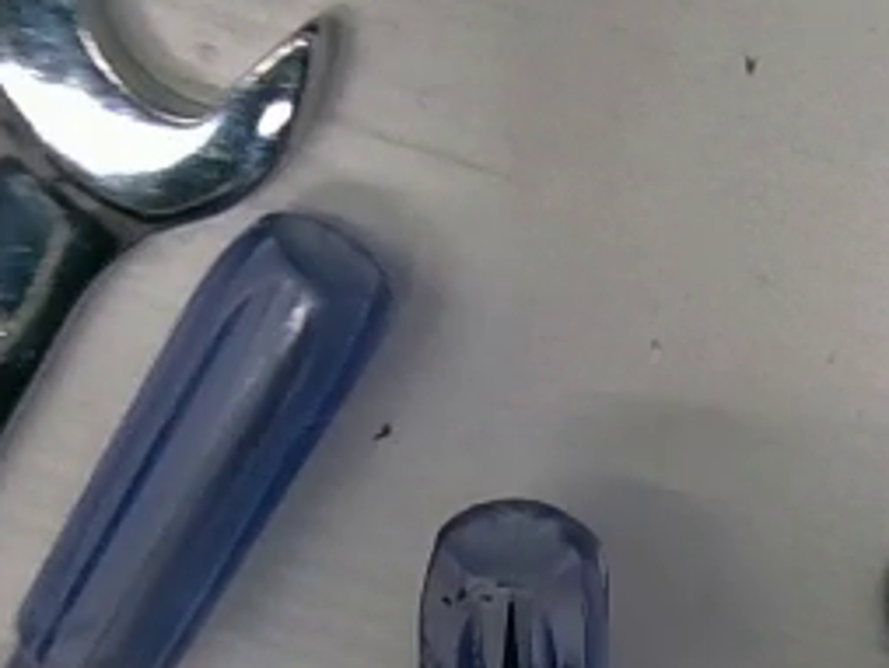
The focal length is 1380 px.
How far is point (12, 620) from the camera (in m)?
0.17
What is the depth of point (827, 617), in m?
0.16
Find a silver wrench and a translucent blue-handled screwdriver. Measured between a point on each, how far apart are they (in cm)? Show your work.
Silver wrench: at (96, 155), depth ≈ 14.1 cm
Translucent blue-handled screwdriver: at (274, 337), depth ≈ 13.8 cm
Difference in the image plane ≈ 2.7 cm
Depth difference = 14.1 − 13.8 = 0.3 cm
Total distance = √(difference in the image plane² + depth difference²) = √(2.7² + 0.3²) = 2.7 cm
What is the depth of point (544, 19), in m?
0.13
